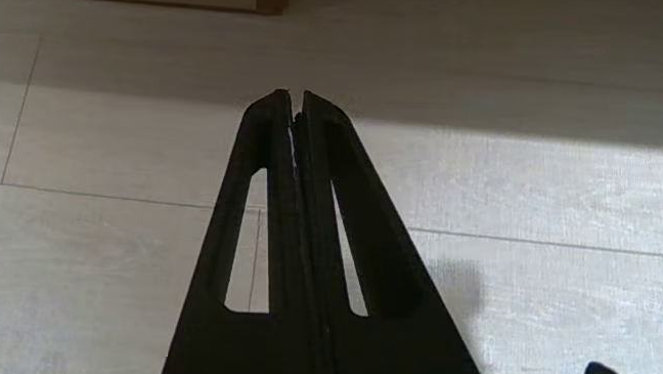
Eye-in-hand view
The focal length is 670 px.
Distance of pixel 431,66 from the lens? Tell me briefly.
Looks like 795 mm.
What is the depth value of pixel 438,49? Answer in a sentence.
The camera is 803 mm from pixel 438,49.
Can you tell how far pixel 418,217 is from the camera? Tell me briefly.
733 mm.
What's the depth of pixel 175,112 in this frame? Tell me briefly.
Maybe 742 mm.
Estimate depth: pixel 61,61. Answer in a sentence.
It's 746 mm away.
